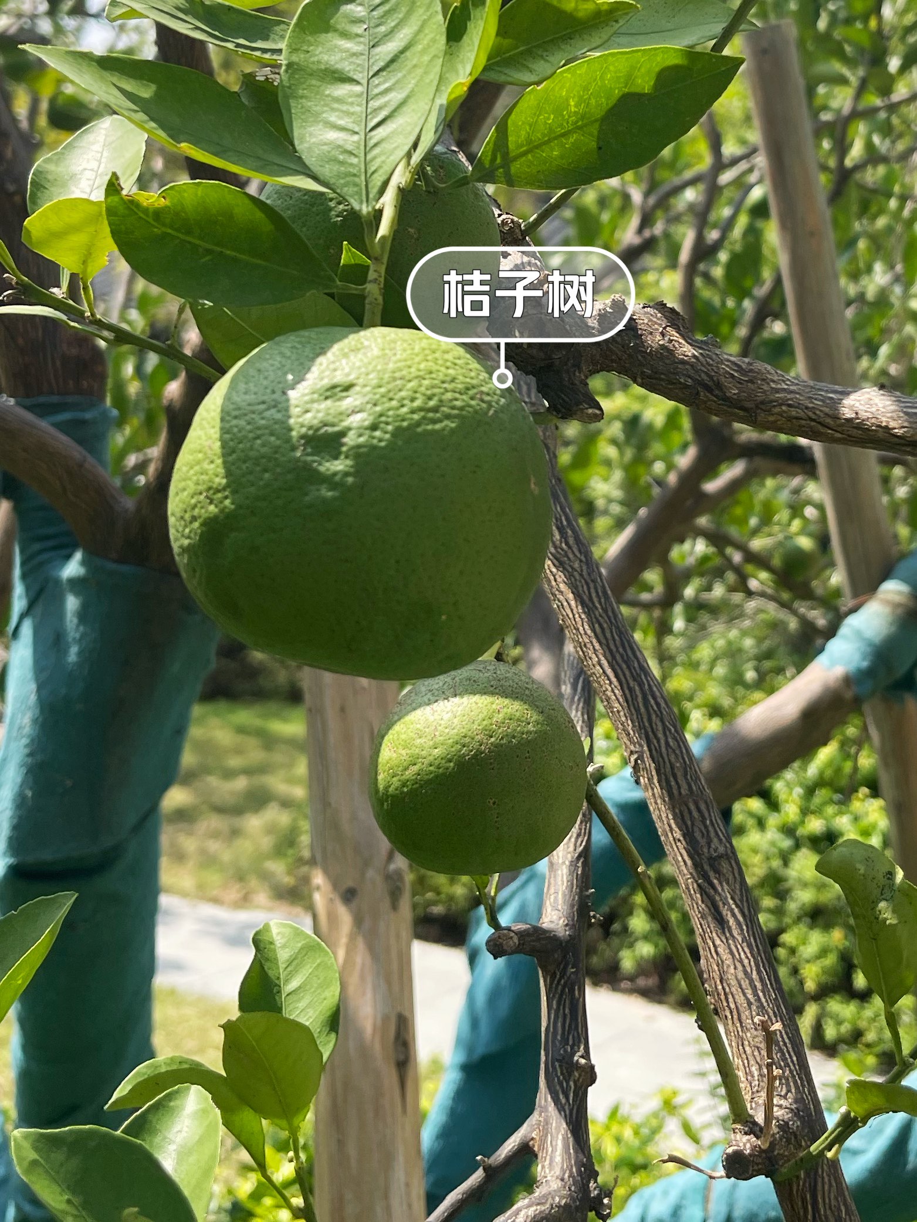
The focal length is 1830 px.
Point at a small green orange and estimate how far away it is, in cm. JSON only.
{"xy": [477, 771], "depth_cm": 53.5}
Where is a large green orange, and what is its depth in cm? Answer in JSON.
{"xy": [363, 503], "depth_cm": 40.4}
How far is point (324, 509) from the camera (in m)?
0.403
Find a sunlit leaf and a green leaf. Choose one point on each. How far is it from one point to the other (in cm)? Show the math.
Sunlit leaf: at (603, 118), depth ~ 45.0 cm
Green leaf: at (185, 112), depth ~ 43.0 cm
Offset in the image plane ~ 10.0 cm
Depth offset = 45.0 - 43.0 = 2.0 cm
Distance = sqrt(offset in the image plane**2 + depth offset**2) = sqrt(10.0**2 + 2.0**2) = 10.2 cm
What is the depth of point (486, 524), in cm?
41.1
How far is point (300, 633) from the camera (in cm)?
40.9
